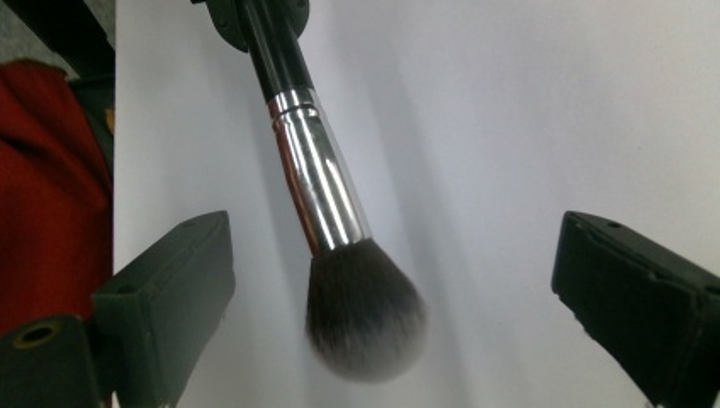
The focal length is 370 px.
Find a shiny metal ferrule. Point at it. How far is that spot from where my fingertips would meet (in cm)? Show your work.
Where the fingertips would meet: pixel (388, 224), depth: about 11.2 cm
Shiny metal ferrule: pixel (326, 199), depth: about 10.2 cm
Forward = object depth - fingertip depth = 10.2 - 11.2 = -1.0 cm
Right of the fingertips: about -1.8 cm
Down from the fingertips: about -0.8 cm
Total distance = sqrt(forward^2 + right^2 + down^2) = sqrt((-1.0)^2 + (-1.8)^2 + (-0.8)^2) = 2.2 cm
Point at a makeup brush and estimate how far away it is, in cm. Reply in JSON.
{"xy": [365, 306], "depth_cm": 9.5}
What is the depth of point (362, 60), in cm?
20.3
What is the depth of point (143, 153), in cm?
19.2
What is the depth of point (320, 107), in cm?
11.1
